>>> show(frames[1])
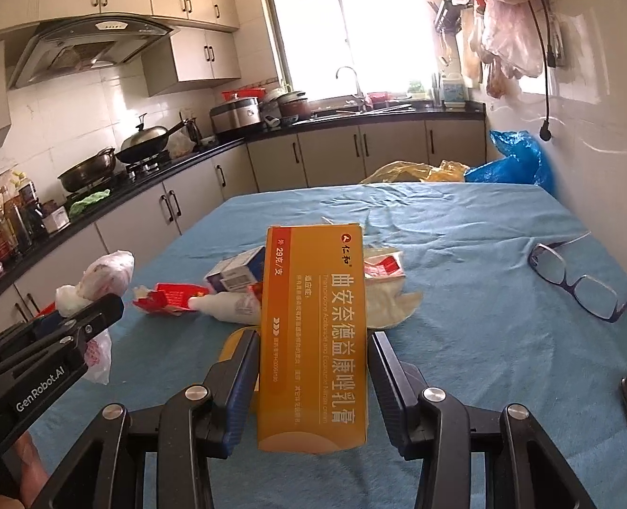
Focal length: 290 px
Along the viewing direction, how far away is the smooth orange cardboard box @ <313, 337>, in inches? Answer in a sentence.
The smooth orange cardboard box @ <313, 337> appears at a camera distance of 4.5 inches.
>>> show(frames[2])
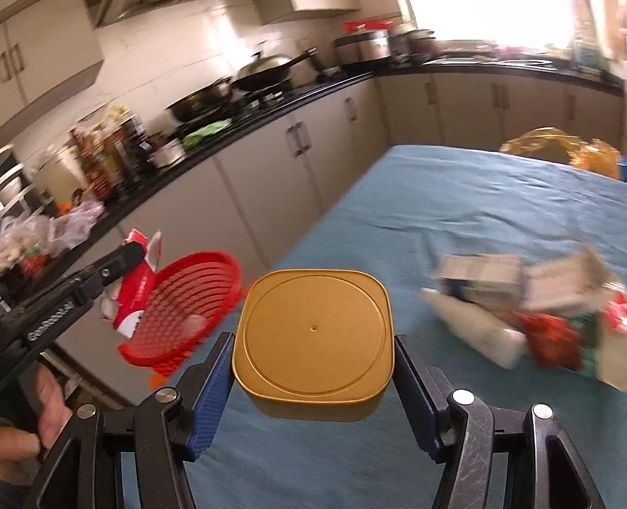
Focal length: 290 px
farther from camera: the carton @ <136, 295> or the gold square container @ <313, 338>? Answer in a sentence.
When the carton @ <136, 295> and the gold square container @ <313, 338> are compared by camera distance, the farther is the carton.
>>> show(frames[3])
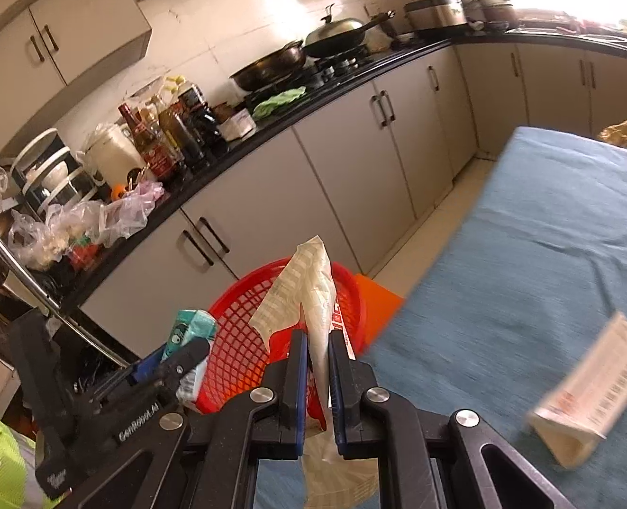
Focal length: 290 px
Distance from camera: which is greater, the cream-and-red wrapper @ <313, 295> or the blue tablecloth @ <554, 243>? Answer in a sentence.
Between the cream-and-red wrapper @ <313, 295> and the blue tablecloth @ <554, 243>, the one lying at greater depth is the blue tablecloth.
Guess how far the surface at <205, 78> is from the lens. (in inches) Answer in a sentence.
The photo places the surface at <205, 78> at a depth of 40.3 inches.
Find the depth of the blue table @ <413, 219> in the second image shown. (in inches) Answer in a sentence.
Seen from the camera, the blue table @ <413, 219> in the second image shown lies at a depth of 13.9 inches.
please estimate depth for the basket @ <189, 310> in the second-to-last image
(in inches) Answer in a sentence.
The range from the camera to the basket @ <189, 310> in the second-to-last image is 18.0 inches.
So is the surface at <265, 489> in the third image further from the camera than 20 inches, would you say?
no
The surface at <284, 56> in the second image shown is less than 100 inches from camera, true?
yes
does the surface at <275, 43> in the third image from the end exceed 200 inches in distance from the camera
no
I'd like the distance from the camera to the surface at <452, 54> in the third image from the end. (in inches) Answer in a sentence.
The camera's distance to the surface at <452, 54> in the third image from the end comes out to 53.4 inches.
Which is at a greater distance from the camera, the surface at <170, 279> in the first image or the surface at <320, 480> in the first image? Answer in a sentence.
Of the surface at <170, 279> in the first image and the surface at <320, 480> in the first image, the one with the larger depth is the surface at <170, 279> in the first image.
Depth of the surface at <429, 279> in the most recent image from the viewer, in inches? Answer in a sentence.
The photo places the surface at <429, 279> in the most recent image at a depth of 9.7 inches.
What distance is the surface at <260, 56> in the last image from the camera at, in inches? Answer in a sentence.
The distance from the camera to the surface at <260, 56> in the last image is 44.4 inches.
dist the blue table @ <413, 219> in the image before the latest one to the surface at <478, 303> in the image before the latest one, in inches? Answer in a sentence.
Measured point to point, the blue table @ <413, 219> in the image before the latest one and the surface at <478, 303> in the image before the latest one are 6.8 inches apart.
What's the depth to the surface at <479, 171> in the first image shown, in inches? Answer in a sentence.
The surface at <479, 171> in the first image shown lies at roughly 27.4 inches from the camera.
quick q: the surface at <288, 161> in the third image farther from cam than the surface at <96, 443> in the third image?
yes
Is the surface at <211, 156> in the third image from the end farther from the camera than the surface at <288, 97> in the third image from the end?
no
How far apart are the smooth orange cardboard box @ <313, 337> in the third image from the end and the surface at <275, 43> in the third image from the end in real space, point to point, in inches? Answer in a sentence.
The smooth orange cardboard box @ <313, 337> in the third image from the end and the surface at <275, 43> in the third image from the end are 95.8 inches apart.
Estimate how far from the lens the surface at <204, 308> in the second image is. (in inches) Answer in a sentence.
In camera coordinates, the surface at <204, 308> in the second image has a depth of 18.2 inches.
